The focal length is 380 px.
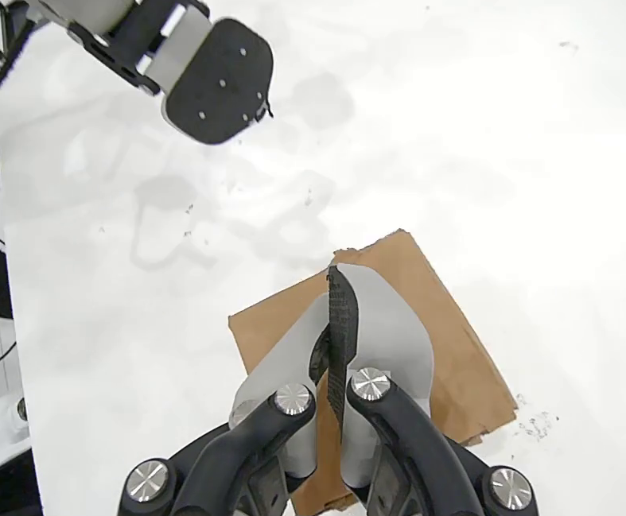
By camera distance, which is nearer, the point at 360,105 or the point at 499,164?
the point at 499,164

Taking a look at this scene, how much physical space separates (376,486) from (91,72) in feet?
1.490

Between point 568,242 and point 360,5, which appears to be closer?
point 568,242

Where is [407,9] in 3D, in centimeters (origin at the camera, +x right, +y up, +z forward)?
(7.4, 20.3, 32.4)

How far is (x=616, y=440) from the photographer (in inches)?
6.42

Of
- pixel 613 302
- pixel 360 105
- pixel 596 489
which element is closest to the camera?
pixel 596 489

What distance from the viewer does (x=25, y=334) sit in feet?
0.945

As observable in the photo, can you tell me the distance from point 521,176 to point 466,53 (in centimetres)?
11.7

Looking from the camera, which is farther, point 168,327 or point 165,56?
point 168,327

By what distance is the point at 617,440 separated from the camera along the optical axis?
16.3 centimetres

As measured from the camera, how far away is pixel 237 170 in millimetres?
294

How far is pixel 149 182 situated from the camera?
31.3cm

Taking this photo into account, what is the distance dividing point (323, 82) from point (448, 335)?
0.253m

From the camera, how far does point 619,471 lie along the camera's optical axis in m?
0.158

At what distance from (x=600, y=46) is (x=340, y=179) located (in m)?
0.214

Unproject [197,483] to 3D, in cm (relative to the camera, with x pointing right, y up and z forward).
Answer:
(-2.1, -4.0, 6.5)

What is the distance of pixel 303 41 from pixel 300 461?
1.126ft

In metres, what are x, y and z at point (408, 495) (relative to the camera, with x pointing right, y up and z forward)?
(0.016, -0.044, 0.065)

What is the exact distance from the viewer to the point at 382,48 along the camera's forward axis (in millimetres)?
312

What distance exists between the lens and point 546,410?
0.177 m

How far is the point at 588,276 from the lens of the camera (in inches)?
7.86

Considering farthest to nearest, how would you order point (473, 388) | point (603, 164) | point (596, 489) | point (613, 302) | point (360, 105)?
point (360, 105)
point (603, 164)
point (613, 302)
point (596, 489)
point (473, 388)

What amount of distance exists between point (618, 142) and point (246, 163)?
9.92 inches
